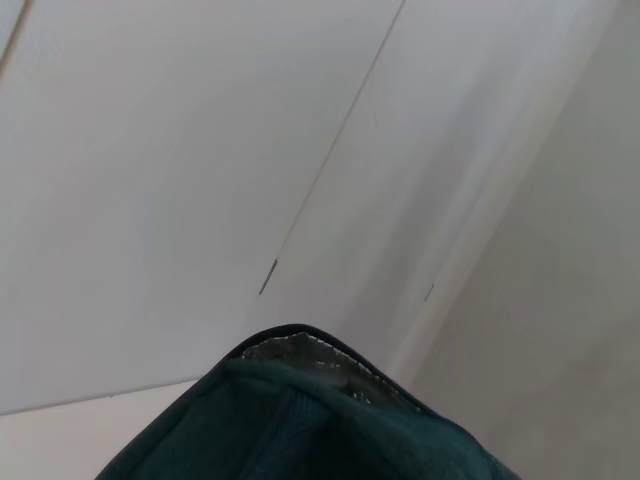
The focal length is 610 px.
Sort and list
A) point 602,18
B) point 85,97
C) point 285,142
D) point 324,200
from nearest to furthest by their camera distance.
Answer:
point 85,97 → point 285,142 → point 324,200 → point 602,18

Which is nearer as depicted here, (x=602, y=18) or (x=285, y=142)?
(x=285, y=142)

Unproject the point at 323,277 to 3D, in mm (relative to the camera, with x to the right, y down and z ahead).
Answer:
(13, 45, 790)

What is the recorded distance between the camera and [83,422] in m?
0.482

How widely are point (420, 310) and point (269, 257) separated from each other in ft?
2.515

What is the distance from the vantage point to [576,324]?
1526 millimetres

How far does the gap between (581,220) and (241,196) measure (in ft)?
4.120

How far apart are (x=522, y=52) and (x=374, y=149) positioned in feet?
1.554

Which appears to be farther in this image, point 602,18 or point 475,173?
point 602,18

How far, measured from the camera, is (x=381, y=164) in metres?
0.765

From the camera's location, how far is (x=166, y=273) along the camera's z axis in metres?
0.506

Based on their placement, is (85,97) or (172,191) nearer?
(85,97)

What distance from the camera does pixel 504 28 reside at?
2.968 feet

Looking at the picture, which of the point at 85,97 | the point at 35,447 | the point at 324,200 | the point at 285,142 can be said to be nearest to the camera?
the point at 85,97

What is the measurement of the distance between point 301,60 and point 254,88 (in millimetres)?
60

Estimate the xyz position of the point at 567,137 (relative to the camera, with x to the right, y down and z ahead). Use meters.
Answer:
(0.656, -0.273, 1.590)

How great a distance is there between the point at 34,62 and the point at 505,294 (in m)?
1.456

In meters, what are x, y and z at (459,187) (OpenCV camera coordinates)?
(0.267, -0.102, 1.119)

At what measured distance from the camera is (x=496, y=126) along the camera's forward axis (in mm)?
1128

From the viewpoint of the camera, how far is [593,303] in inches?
59.79

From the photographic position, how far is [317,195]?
2.174 ft

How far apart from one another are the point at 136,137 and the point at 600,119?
1.457 m

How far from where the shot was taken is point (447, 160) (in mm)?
979
